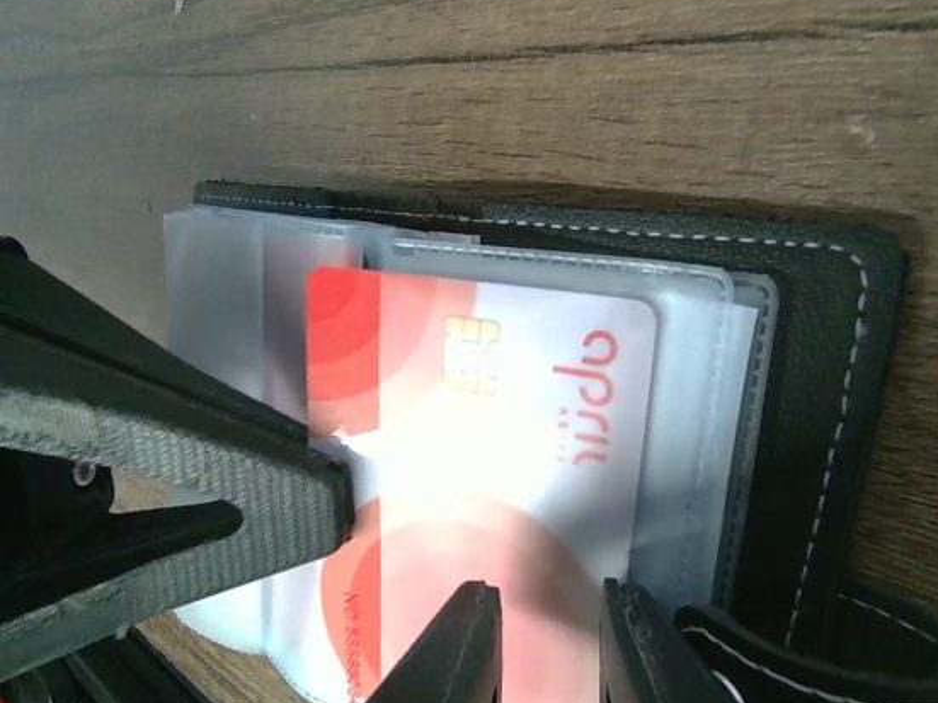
Input: Would a rightward motion of the gripper carry it away from the card holder seen at (835, 276)? (Y/N)
Output: N
Input: Horizontal direction for moving the card holder seen at (835, 276) to the thin credit card seen at (486, 400)? (left/right)
Output: left
Input: In this image, which way should the gripper move vertically to get farther from the card holder seen at (835, 276)? Answer up or down.
Output: down
Input: To head to the thin credit card seen at (486, 400), should the card holder seen at (835, 276) move down or up in the image?
Output: down
